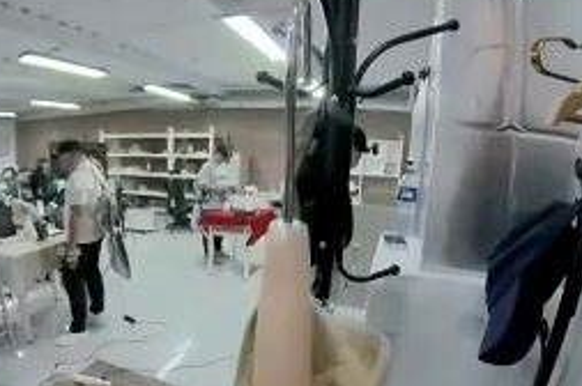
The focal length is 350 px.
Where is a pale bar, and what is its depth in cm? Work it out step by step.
Position in the image: (279, 325)
Opposite edges: (255, 357), (312, 359)
Span in pixels = √((312 - 255)² + (359 - 357)²) = 57 px
Actual span ≈ 1.4 cm
Depth = focal length × actual span / span in pixels = 350 × 1.4 / 57 = 8.6 cm
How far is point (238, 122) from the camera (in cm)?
450.3
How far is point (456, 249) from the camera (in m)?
0.766
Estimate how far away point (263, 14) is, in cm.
287.1
